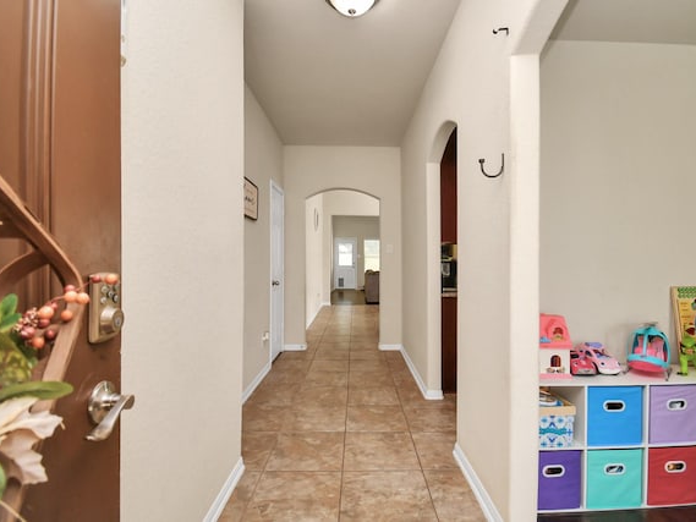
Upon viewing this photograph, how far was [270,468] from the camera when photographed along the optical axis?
1.91m

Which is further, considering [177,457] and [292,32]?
[292,32]

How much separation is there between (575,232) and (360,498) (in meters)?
1.96

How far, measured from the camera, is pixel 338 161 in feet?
14.5

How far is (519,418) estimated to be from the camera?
1.33 meters

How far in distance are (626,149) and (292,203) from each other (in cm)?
347

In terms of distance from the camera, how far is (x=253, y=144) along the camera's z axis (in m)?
3.12

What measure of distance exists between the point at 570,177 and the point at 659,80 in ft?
2.77

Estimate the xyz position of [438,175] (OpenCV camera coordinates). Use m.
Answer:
(0.82, -0.77, 2.88)

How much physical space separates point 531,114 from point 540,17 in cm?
33

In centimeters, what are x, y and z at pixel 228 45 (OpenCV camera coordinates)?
(-62, -111, 169)

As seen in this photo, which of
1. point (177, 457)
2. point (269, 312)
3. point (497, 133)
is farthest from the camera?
point (269, 312)

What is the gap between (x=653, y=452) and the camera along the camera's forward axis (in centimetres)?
160

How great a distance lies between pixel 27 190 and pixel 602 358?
2283 millimetres

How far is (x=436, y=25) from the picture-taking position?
2.14 meters

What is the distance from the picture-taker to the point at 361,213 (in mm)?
9938

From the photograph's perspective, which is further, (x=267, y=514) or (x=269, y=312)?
(x=269, y=312)

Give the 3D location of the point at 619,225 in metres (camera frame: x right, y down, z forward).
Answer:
(1.68, -0.22, 1.96)

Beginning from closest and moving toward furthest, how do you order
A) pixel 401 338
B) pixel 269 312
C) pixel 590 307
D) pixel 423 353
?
pixel 590 307 < pixel 423 353 < pixel 269 312 < pixel 401 338

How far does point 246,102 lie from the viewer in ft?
9.42

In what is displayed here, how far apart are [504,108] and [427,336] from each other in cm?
196

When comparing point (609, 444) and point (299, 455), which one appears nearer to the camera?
point (609, 444)

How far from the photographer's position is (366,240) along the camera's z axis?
1178 centimetres
